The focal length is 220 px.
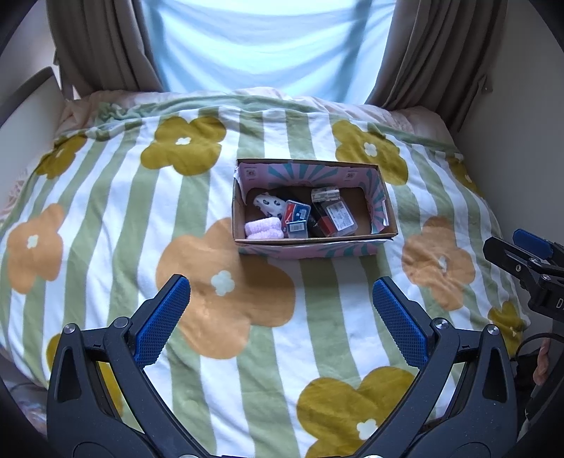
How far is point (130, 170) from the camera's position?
1.729 feet

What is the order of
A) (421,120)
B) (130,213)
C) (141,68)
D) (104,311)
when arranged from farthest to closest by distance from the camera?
(421,120) > (141,68) > (130,213) > (104,311)

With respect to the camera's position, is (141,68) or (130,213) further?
(141,68)

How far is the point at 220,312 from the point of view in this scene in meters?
0.397

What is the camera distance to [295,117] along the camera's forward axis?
678mm

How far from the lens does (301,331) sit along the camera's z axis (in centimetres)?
39.5

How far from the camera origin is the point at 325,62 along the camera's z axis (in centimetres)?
78.2

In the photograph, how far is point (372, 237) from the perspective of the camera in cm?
40.2

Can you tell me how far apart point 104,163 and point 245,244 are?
1.965ft

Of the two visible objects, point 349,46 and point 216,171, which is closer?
point 216,171

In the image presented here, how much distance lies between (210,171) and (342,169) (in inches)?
13.38

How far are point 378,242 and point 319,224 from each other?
13.7 centimetres

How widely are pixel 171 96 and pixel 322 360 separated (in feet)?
3.460

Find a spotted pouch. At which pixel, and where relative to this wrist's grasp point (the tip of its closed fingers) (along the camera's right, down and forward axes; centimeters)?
[270, 205], offset (-2.9, -7.2, 36.2)

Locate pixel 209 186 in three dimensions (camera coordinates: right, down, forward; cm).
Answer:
(-19.0, -9.1, 53.6)

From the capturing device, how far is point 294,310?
42.0 centimetres

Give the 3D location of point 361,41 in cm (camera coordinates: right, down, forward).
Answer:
(34.4, -79.0, 66.7)

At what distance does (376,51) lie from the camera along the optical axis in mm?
697
